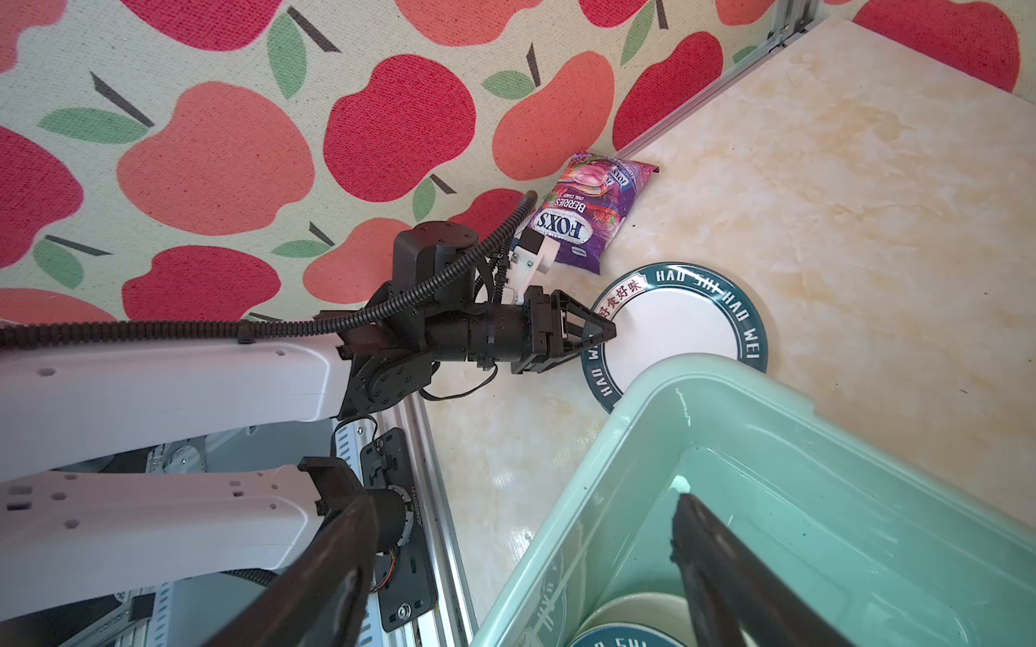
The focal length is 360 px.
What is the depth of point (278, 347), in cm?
19.2
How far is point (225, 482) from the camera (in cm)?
24.3
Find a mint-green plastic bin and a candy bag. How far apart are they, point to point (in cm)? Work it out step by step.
Mint-green plastic bin: at (692, 407), depth ≈ 24.2 cm
Candy bag: at (584, 210), depth ≈ 46.8 cm
Offset in the image plane ≈ 18.6 cm
Depth offset = 46.8 − 24.2 = 22.6 cm
Straight-line distance = √(offset in the image plane² + depth offset²) = √(18.6² + 22.6²) = 29.3 cm
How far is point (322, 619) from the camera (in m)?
0.08
